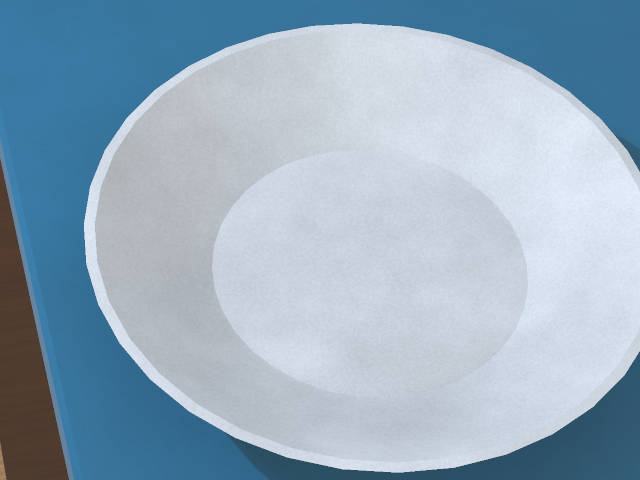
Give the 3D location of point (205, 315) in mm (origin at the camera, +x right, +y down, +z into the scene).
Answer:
(-32, 21, 472)

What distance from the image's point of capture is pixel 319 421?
1.459 ft

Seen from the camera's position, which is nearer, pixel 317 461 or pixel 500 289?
pixel 317 461

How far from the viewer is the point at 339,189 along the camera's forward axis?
0.51 m

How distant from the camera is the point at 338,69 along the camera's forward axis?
522 mm

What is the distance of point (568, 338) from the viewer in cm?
46.7

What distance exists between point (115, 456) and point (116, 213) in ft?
0.23

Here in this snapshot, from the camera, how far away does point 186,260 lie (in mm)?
483

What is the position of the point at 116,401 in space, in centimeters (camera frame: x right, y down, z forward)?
(-5.5, 4.4, 46.0)

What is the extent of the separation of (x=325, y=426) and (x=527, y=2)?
0.20m

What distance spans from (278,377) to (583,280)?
0.302 ft

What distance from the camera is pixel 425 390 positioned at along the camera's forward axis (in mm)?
463

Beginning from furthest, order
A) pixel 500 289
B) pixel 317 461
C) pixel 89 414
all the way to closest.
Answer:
pixel 500 289, pixel 89 414, pixel 317 461

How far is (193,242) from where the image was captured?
19.21 inches

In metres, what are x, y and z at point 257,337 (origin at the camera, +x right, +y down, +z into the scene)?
(-0.017, 0.027, 0.471)

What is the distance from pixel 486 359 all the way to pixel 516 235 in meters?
0.05

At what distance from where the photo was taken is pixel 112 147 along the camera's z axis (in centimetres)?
48.8

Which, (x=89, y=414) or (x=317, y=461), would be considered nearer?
(x=317, y=461)

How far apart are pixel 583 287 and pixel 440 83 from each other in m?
0.08

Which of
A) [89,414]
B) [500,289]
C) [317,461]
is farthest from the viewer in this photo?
[500,289]

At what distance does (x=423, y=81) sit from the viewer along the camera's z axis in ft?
1.71

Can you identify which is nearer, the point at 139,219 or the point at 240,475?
the point at 240,475

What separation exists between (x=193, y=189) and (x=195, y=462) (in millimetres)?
88
